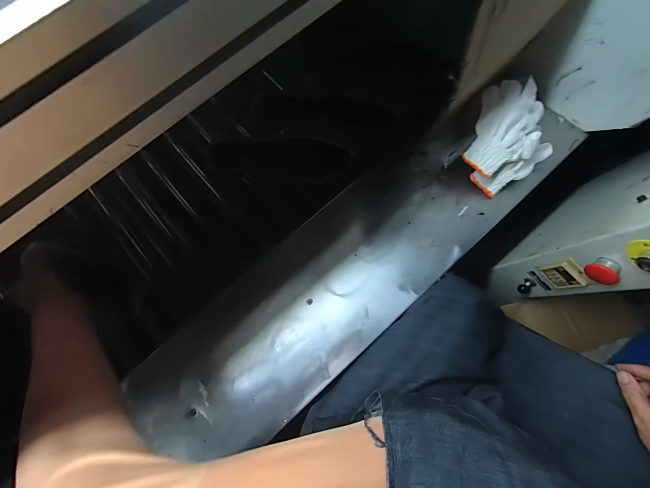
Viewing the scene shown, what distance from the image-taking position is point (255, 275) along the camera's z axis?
502mm

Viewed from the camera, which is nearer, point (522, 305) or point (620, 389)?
point (620, 389)

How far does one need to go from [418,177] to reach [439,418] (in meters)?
0.39

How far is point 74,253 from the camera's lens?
1.673 ft

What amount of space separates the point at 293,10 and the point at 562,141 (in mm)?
557

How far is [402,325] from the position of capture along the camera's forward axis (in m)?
0.44

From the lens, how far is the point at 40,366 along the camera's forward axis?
334 mm

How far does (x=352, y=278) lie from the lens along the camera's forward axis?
0.48 m

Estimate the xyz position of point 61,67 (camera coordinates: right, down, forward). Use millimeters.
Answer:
(-125, -84, 132)

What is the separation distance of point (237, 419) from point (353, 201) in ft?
1.35

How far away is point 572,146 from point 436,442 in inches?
22.31

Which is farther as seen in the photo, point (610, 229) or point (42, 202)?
point (610, 229)

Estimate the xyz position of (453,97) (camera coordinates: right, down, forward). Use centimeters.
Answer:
(16.9, -19.4, 36.5)

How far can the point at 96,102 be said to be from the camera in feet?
0.50

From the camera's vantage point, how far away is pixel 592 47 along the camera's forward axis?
0.43 meters

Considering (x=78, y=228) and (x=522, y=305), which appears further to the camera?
(x=522, y=305)

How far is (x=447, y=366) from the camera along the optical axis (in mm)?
390

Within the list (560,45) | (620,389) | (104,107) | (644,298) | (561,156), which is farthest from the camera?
(644,298)

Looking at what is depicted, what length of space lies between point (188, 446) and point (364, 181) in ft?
1.72

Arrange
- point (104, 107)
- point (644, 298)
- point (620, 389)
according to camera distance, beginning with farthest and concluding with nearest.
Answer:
point (644, 298) > point (620, 389) > point (104, 107)

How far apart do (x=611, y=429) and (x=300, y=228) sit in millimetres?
539

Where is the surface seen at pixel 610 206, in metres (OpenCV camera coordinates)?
(0.483, -0.063, 0.468)

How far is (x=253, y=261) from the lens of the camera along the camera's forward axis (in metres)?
0.51
